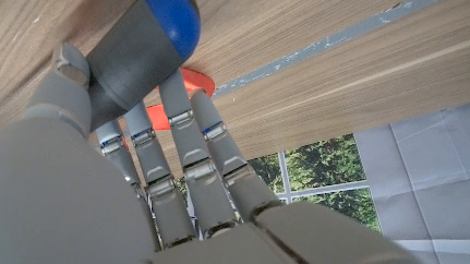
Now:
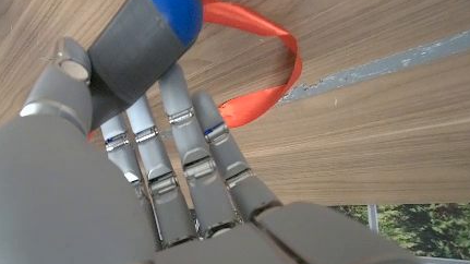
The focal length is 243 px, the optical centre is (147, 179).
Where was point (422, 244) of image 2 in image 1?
[317, 177]
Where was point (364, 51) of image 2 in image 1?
[246, 64]
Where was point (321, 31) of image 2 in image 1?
[206, 57]
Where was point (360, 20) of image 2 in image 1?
[235, 45]
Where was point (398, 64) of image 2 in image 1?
[273, 69]
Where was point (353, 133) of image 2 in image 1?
[254, 115]
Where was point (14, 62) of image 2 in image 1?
out of view
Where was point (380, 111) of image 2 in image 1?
[269, 98]
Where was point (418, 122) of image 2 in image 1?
[298, 99]
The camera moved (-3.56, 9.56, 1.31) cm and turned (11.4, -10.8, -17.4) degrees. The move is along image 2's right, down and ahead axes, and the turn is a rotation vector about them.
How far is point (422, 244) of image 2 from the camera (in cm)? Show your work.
Match in image 1: (317, 177)
Lens distortion: small, but non-square pixels can throw off triangulation
Estimated depth ≈ 35.2 cm
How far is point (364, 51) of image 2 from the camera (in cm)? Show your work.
Match in image 1: (246, 64)
Lens distortion: small, but non-square pixels can throw off triangulation
Estimated depth ≈ 23.7 cm
